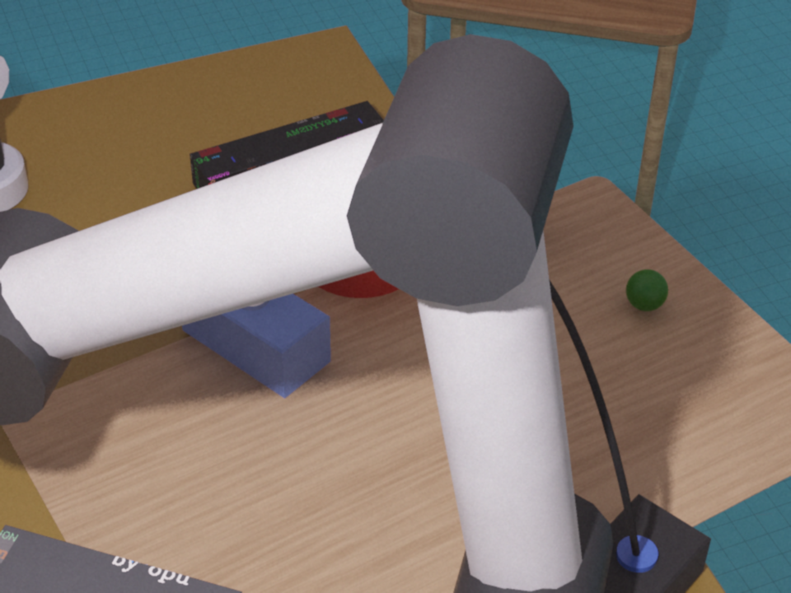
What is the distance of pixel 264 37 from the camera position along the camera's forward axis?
118.27 inches

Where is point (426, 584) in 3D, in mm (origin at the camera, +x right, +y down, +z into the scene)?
(23, 216, 1142)

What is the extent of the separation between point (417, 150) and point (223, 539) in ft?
1.818

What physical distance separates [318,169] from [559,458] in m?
0.226

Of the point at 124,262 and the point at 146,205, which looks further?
the point at 146,205

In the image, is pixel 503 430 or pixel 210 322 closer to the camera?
pixel 503 430

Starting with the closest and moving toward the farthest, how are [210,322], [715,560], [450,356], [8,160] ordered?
[450,356]
[210,322]
[8,160]
[715,560]

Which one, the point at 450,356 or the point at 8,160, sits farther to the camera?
the point at 8,160

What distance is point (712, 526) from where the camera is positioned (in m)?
2.142

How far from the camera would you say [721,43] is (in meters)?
3.007

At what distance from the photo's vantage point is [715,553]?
6.914 ft

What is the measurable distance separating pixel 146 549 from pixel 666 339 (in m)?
0.485

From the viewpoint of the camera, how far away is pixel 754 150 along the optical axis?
2761 mm

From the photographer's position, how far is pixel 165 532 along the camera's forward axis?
117.4cm

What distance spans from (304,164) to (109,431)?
1.750 ft

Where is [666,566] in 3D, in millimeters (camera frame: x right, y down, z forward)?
(196, 195, 1102)

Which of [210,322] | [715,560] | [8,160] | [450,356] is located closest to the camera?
[450,356]

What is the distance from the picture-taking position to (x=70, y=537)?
117.0cm

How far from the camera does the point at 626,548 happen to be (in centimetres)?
110.7

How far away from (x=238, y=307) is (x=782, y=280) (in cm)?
181.7

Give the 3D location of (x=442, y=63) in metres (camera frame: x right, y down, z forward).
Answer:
(0.023, -0.115, 0.752)

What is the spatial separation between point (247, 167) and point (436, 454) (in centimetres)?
36.6

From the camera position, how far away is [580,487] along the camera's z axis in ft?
3.971
